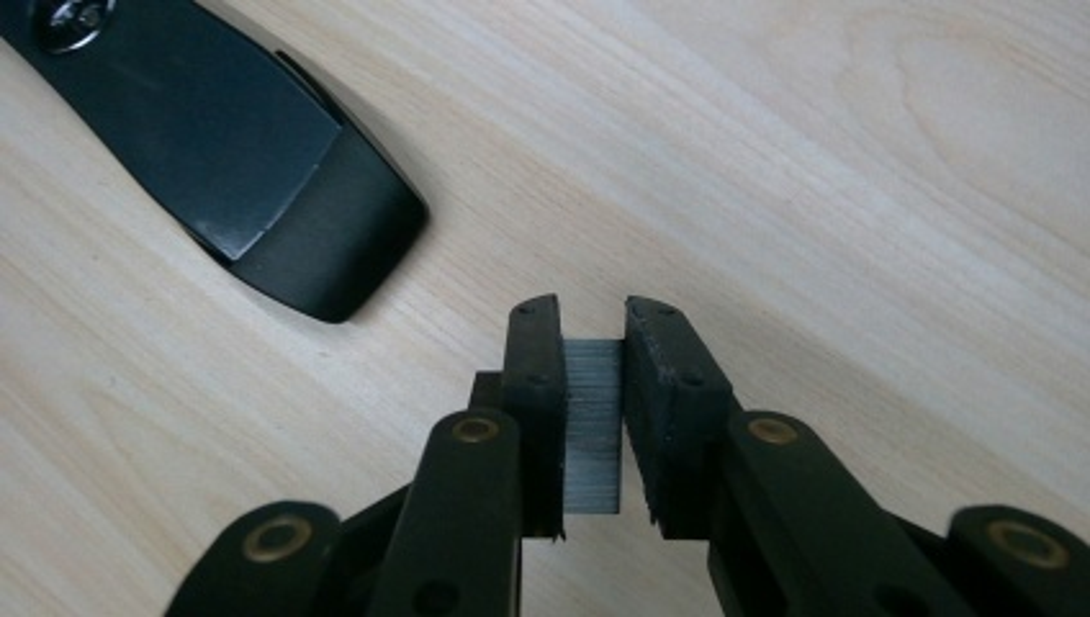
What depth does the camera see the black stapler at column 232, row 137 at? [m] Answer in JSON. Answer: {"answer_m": 0.135}
